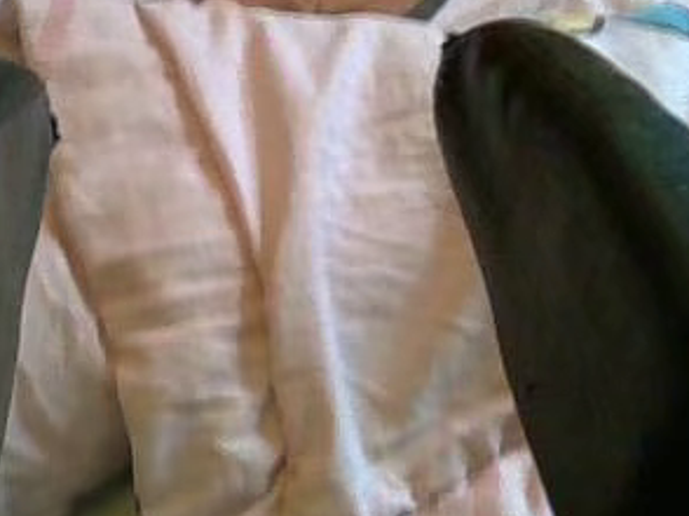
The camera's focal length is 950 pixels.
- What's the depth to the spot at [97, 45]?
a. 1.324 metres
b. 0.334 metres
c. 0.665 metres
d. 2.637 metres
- b. 0.334 metres
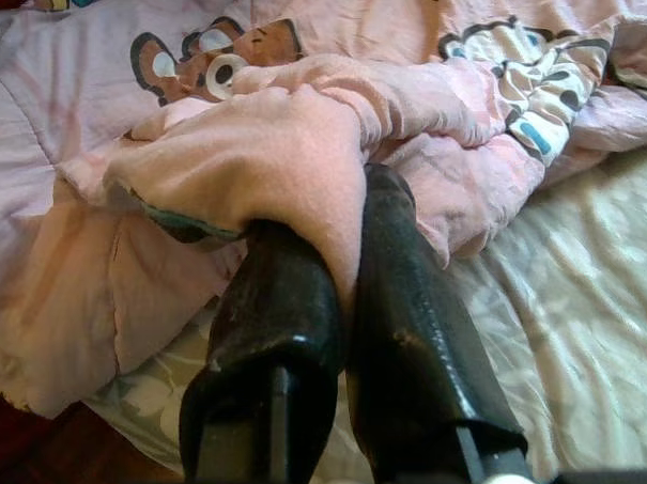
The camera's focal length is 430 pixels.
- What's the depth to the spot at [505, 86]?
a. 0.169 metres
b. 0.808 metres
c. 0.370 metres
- c. 0.370 metres
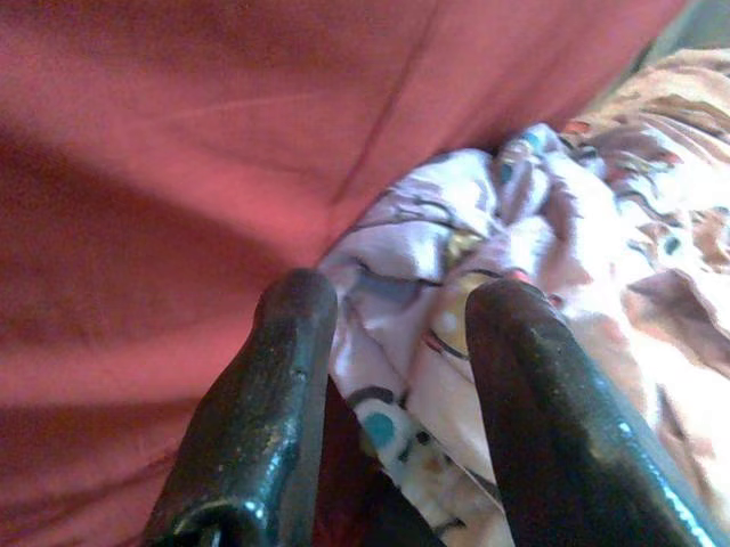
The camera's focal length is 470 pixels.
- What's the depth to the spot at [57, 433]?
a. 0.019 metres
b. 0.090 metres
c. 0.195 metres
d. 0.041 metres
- c. 0.195 metres
